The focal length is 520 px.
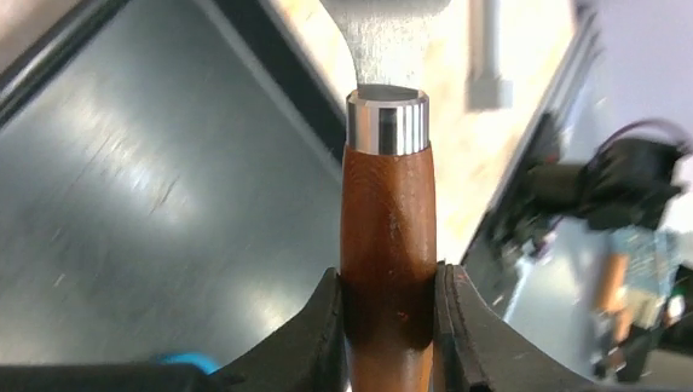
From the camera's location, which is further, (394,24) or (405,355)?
(405,355)

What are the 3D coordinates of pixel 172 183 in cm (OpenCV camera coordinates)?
(-8.0, -0.6, 25.2)

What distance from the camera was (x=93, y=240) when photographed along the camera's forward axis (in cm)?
22.8

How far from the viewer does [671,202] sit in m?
0.44

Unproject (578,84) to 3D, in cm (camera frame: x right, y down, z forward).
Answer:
(31.1, -15.0, 67.4)

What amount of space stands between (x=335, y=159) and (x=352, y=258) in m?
0.21

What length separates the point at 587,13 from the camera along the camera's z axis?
696 millimetres

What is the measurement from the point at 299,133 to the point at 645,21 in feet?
1.96

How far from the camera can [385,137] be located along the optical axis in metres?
0.12

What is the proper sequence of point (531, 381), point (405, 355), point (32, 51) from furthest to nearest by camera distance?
point (32, 51) > point (405, 355) > point (531, 381)

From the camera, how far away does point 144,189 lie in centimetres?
24.2

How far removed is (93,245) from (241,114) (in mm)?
95

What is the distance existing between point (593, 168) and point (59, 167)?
45.6 cm

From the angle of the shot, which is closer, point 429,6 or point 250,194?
point 429,6

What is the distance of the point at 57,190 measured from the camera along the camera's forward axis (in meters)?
0.22

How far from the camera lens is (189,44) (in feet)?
0.83

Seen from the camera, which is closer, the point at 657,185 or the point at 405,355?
the point at 405,355

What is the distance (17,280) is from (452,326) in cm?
17.9

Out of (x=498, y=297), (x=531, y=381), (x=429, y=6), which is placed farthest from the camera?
(x=498, y=297)

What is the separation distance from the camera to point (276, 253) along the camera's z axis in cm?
30.4

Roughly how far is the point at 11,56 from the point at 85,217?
0.07 metres

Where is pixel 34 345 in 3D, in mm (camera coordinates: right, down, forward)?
(-121, 58, 214)

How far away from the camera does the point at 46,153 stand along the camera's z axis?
21.2cm
